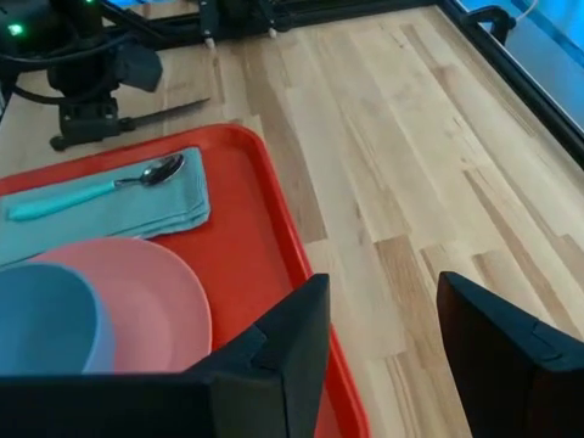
Estimate how much forward motion is left before the fingertips draw level with the bowl at (31, 329).
A. 389 millimetres
B. 1664 millimetres
C. 188 millimetres
D. 805 millimetres
C
Find the left/right offset of the bowl at (31, 329) relative to the tips of the gripper.
A. 285 millimetres to the right
B. 285 millimetres to the left
B
For the bowl at (31, 329), give the up-or-down offset from the gripper's boresight in the wrist image.
A. 151 millimetres up
B. 151 millimetres down
B
